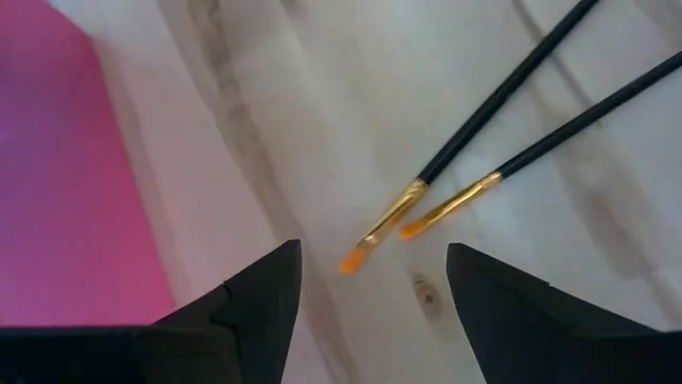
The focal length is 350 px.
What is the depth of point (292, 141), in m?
0.150
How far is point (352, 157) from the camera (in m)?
0.143
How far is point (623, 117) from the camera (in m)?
0.123
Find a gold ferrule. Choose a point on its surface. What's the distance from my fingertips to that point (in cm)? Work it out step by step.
Where the fingertips would meet: pixel (376, 255), depth ~ 11.0 cm
Gold ferrule: pixel (418, 187), depth ~ 13.5 cm
Ahead = object depth - fingertip depth = 13.5 - 11.0 = 2.5 cm
Right of the fingertips ~ 1.9 cm
Down from the fingertips ~ -2.2 cm
Total distance = sqrt(ahead**2 + right**2 + down**2) = sqrt(2.5**2 + 1.9**2 + (-2.2)**2) = 3.8 cm
